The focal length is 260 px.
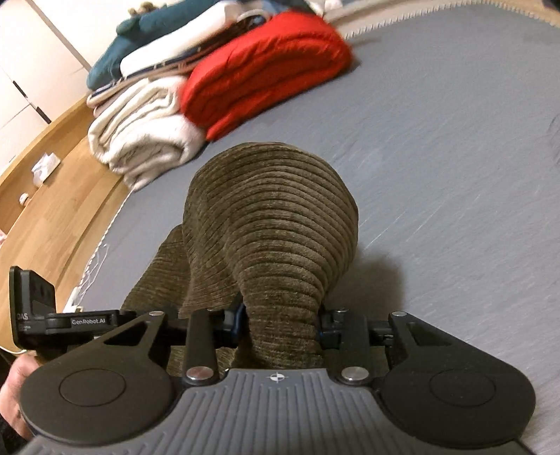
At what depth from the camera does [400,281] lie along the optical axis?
0.783ft

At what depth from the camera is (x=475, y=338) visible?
159 millimetres

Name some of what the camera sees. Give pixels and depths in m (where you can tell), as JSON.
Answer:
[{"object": "pants", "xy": [273, 209]}, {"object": "folded red blanket", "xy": [267, 69], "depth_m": 0.667}]

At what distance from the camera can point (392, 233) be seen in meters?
0.286

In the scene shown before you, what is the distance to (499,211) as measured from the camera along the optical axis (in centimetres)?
21.7

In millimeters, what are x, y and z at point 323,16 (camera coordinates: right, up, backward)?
(194, 948, -882)

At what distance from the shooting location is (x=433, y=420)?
3.5 cm

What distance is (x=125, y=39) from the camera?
732 millimetres

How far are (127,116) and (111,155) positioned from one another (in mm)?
199

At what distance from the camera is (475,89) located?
1.112 feet

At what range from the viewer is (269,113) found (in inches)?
30.08

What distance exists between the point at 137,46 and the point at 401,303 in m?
1.190

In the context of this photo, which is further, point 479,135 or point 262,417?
point 479,135

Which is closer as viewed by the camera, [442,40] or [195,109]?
[442,40]

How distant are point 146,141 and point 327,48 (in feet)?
2.312

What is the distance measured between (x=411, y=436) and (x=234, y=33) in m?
0.951

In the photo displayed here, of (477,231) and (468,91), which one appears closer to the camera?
(477,231)

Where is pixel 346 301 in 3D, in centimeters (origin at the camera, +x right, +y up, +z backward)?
(6.8, -7.5, -25.4)
